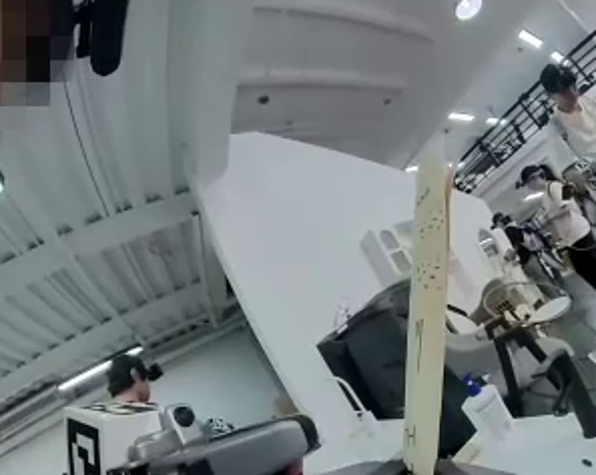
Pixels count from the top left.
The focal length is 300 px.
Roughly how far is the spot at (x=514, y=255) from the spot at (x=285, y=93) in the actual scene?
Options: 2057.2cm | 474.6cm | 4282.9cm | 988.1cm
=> 474.6cm
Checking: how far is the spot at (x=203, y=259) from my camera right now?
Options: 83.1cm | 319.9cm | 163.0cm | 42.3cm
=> 319.9cm
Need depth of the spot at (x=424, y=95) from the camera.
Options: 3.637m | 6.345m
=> 6.345m
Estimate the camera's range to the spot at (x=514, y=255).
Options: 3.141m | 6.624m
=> 3.141m
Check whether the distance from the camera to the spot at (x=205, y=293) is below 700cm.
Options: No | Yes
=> Yes
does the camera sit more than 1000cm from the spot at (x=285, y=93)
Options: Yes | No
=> No
